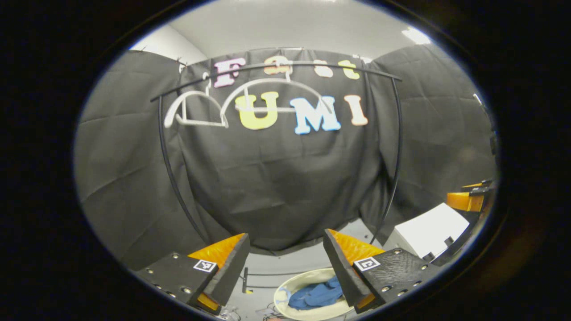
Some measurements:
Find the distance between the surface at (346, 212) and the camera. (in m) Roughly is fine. From the lens, the surface at (346, 212) is about 1.17 m away.
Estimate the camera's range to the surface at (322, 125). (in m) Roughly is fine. The camera sees the surface at (322, 125) at a depth of 0.99 m.
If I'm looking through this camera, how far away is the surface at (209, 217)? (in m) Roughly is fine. Seen from the camera, the surface at (209, 217) lies at a depth of 0.91 m.
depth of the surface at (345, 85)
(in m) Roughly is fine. The photo places the surface at (345, 85) at a depth of 0.99 m.
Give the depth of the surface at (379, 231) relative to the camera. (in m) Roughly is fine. In camera coordinates, the surface at (379, 231) has a depth of 1.01 m.
